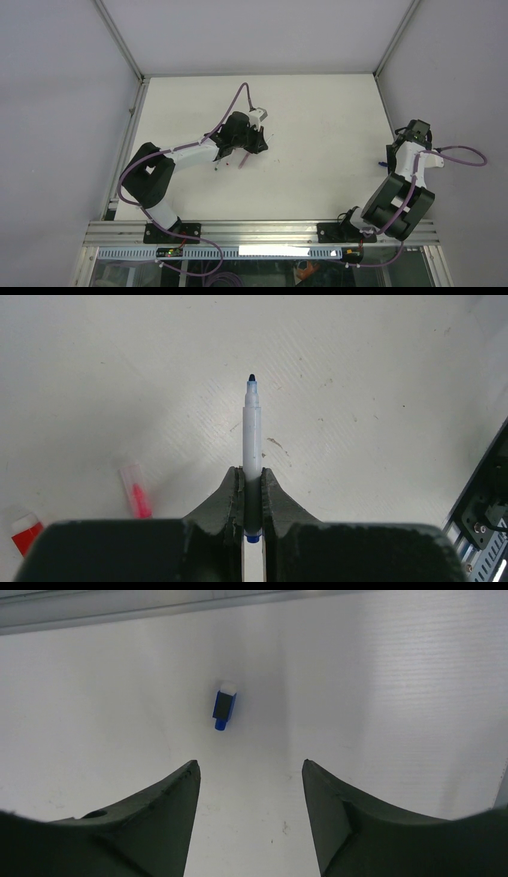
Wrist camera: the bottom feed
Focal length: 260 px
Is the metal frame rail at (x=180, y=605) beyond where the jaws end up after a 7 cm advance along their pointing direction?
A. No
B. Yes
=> B. Yes
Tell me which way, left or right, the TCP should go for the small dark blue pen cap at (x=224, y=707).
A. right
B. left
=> B. left
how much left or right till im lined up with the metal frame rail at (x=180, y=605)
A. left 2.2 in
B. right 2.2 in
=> A. left 2.2 in
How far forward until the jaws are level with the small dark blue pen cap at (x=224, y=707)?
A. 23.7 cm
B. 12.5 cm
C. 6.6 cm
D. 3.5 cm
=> C. 6.6 cm
